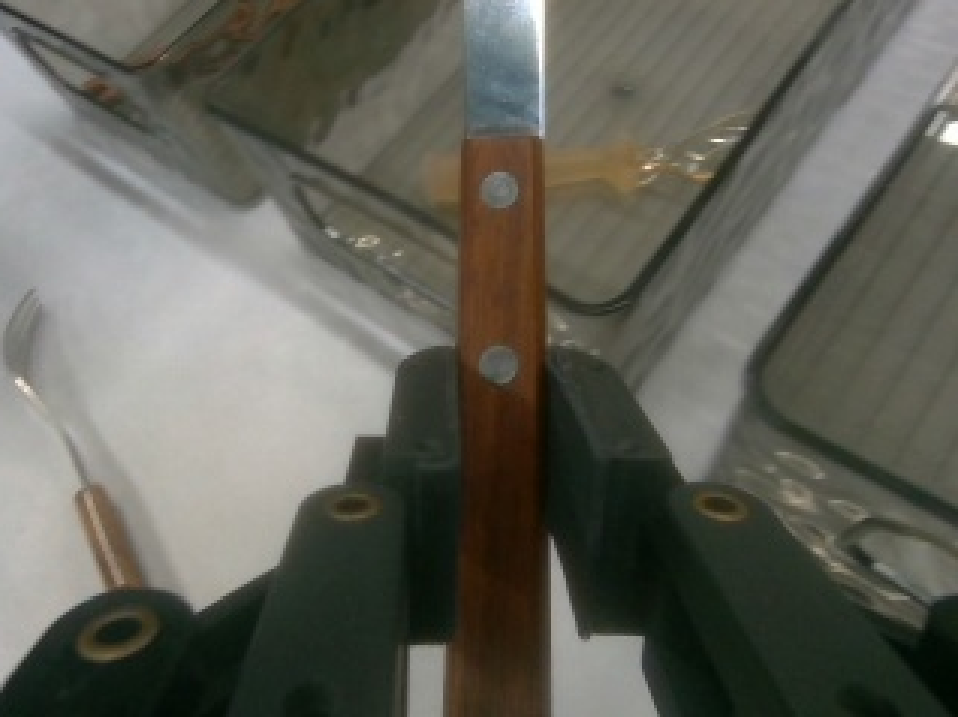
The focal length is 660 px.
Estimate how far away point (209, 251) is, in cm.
28.2
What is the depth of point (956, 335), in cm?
20.0
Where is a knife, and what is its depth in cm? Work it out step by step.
Location: (501, 266)
Opposite edges: (459, 355), (543, 355)
Apparent span = 543 - 459 = 84 px
Actual span ≈ 1.1 cm
Distance from the camera = focal length * actual span / apparent span = 660 * 1.1 / 84 = 8.6 cm
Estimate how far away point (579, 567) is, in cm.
7.5
